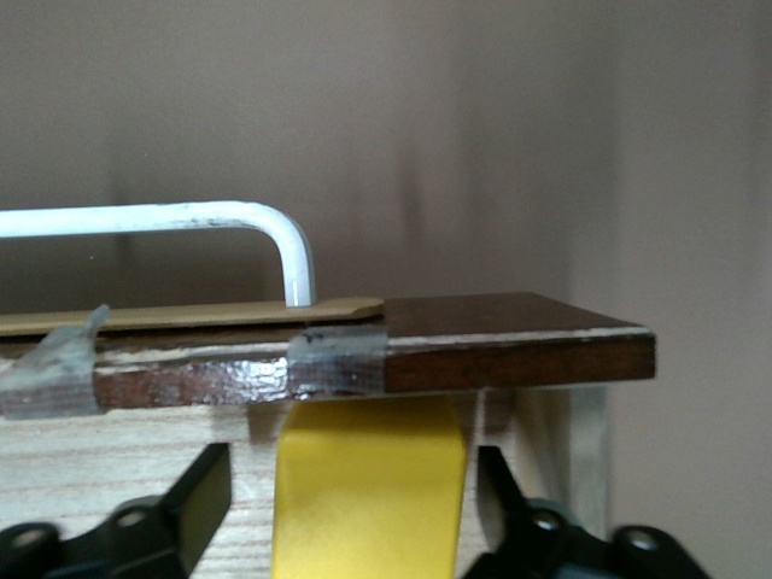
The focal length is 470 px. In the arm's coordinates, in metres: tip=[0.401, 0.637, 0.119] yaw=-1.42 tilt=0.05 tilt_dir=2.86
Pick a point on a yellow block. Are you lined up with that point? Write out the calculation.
Yellow block: pixel (370, 469)
Spot straight below the gripper: (358, 461)
Error right in the image ≈ 0.007 m
Error up in the image ≈ 0.019 m
Image right, in the arm's axes = (cos(yaw), sin(yaw)) = (cos(-1.42), sin(-1.42)) = (0.150, -0.989)
Image up, in the arm's axes = (-sin(yaw), cos(yaw)) = (0.989, 0.150)
Move = error right × image right + error up × image up = 0.007 × (0.150, -0.989) + 0.019 × (0.989, 0.150) = (0.020, -0.004) m
Target = tip + move = (0.401, 0.637) + (0.020, -0.004) = (0.421, 0.633) m
Length of the move = √(0.020² + (-0.004)²) = 0.02040 m
Lined up (within 0.02 m)? 0.02040 ≥ 0.02, so no
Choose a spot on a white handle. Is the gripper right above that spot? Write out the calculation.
White handle: pixel (210, 214)
Spot straight below the gripper: (358, 461)
Error right in the image ≈ -0.036 m
Error up in the image ≈ 0.086 m
Image right, in the arm's axes = (cos(yaw), sin(yaw)) = (cos(-1.42), sin(-1.42)) = (0.150, -0.989)
Image up, in the arm's axes = (-sin(yaw), cos(yaw)) = (0.989, 0.150)
Move = error right × image right + error up × image up = -0.036 × (0.150, -0.989) + 0.086 × (0.989, 0.150) = (0.080, 0.049) m
Target = tip + move = (0.401, 0.637) + (0.080, 0.049) = (0.481, 0.686) m
Length of the move = √(0.080² + 0.049²) = 0.094 m
Lined up (within 0.02 m)? 0.094 ≥ 0.02, so no
